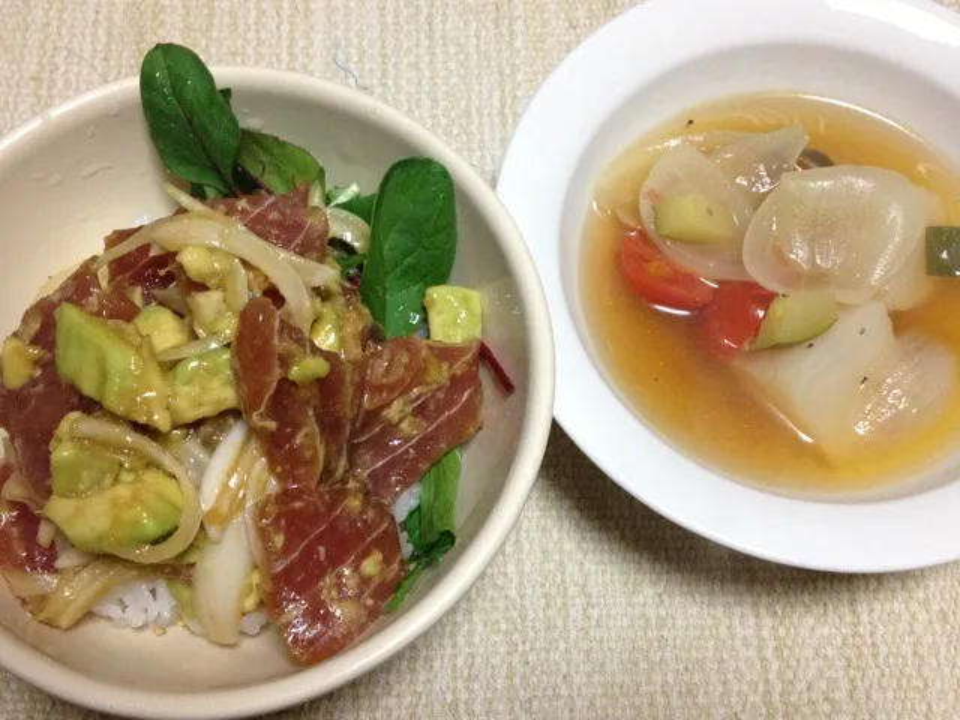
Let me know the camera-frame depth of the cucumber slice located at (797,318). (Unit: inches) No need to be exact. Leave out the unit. 16
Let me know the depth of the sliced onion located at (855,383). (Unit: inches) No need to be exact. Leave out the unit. 16
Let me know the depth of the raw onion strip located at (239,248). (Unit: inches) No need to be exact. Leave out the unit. 13
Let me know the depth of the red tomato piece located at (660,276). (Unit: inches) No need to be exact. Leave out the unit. 17
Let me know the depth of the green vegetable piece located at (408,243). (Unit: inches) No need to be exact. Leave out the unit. 14
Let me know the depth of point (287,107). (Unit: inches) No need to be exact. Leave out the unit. 14
